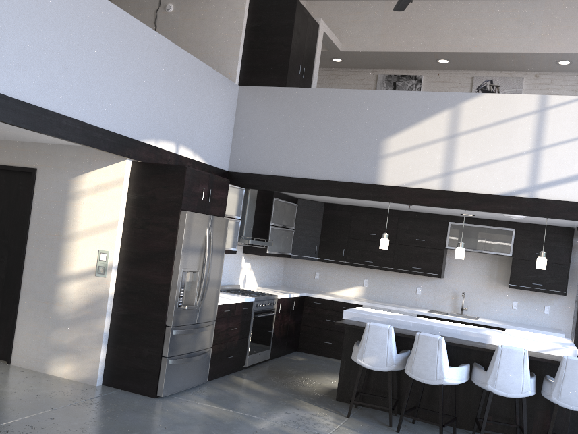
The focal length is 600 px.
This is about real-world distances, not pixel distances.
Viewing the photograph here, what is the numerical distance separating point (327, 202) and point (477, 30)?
328 cm

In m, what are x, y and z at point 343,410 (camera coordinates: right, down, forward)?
(0.55, 1.94, 5.92)

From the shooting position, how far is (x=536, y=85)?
893 cm

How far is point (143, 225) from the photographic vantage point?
18.9 feet

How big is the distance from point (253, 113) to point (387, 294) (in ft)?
11.5

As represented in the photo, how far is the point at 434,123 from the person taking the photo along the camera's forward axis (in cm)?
673

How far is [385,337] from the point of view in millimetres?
5609

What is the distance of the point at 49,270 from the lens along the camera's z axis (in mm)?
6030

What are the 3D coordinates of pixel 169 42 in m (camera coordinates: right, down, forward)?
(-1.22, -1.79, 6.23)

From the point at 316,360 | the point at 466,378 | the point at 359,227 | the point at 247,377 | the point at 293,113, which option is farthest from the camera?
the point at 359,227

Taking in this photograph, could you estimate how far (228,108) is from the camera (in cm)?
749

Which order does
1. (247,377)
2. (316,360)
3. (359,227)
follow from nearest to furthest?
(247,377) → (316,360) → (359,227)

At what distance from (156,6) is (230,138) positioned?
223cm

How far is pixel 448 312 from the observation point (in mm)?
8686

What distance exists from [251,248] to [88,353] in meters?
3.00

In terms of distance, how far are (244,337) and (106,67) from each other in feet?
11.2

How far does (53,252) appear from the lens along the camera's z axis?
237 inches

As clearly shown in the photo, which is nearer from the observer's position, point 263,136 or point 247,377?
point 247,377

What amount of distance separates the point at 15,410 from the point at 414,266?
564cm

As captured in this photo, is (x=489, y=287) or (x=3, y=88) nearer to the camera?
(x=3, y=88)

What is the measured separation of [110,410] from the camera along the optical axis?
199 inches

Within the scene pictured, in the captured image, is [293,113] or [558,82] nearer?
[293,113]

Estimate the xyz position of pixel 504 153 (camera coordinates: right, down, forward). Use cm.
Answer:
(232, -68, 642)
